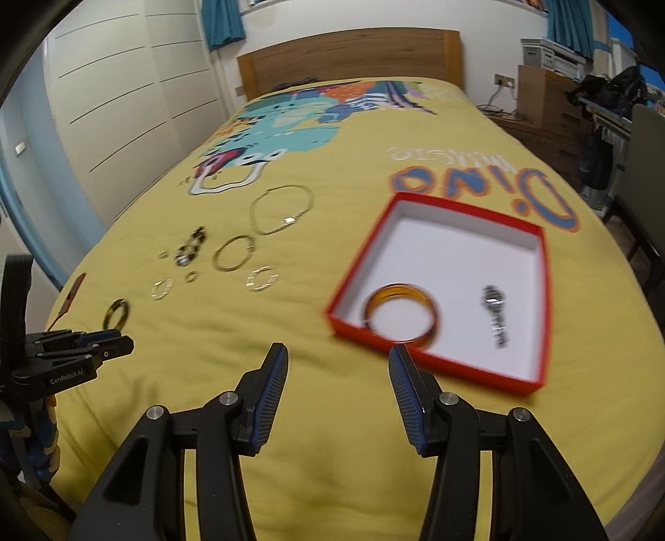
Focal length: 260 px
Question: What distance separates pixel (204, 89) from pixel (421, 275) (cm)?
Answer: 209.8

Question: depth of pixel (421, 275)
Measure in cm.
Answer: 27.2

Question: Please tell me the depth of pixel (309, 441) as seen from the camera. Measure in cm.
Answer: 17.3

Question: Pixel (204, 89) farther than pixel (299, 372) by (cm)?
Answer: 109.6

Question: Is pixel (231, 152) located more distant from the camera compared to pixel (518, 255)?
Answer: yes

